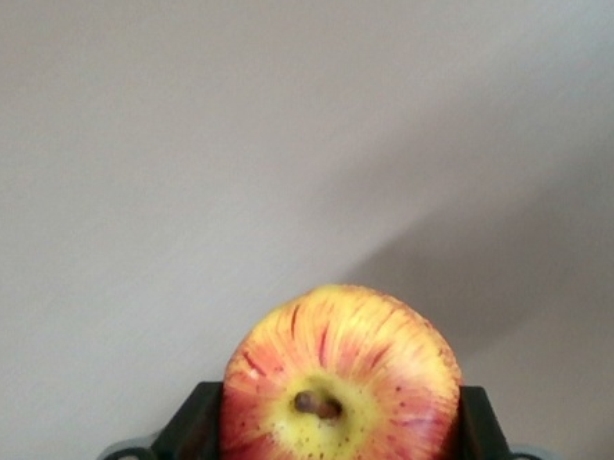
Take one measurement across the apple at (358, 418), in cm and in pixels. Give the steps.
Physical size ≈ 6.1 cm
Edges: (221, 418), (458, 418)
Size in pixels = 458 − 221 = 237 px
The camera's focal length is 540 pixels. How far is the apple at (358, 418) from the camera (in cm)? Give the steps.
Depth = focal length × physical size ÷ size in pixels = 540 × 6.1 ÷ 237 = 13.9 cm
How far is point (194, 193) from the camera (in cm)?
28.2
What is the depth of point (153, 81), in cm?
28.1
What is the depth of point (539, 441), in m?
0.285
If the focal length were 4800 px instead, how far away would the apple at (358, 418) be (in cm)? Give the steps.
Depth = focal length × physical size ÷ size in pixels = 4800 × 6.1 ÷ 237 = 123.5 cm
